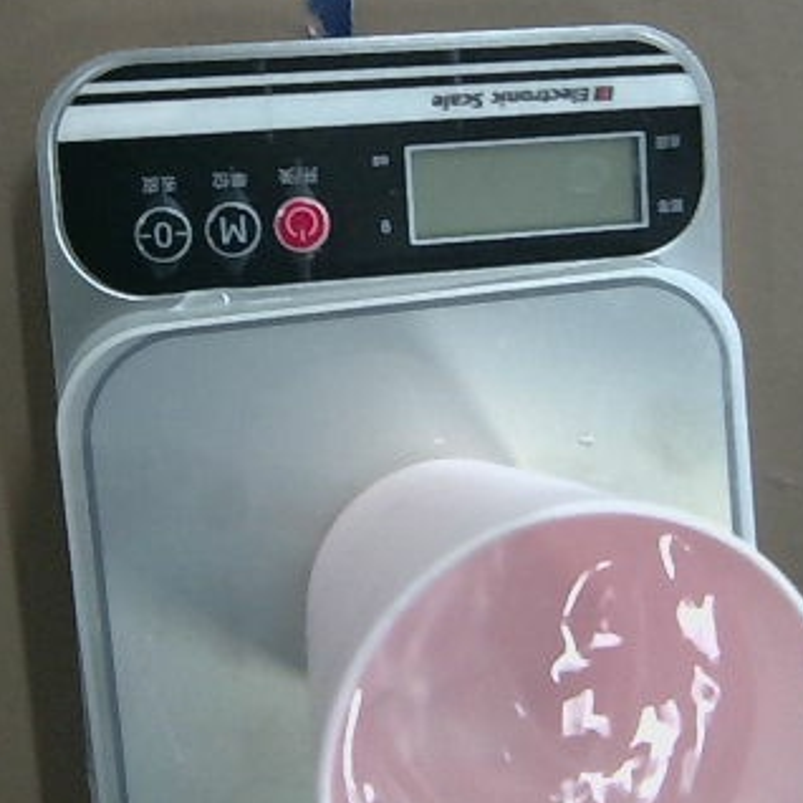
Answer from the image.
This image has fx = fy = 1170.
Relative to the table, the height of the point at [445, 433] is 35 mm.
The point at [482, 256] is 20 mm above the table.
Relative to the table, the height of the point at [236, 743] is 34 mm.
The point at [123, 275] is 20 mm above the table.
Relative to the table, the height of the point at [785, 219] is 0 mm.
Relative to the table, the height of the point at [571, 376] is 35 mm.
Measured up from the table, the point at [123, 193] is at 20 mm.
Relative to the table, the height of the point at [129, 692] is 34 mm.
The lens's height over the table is 269 mm.
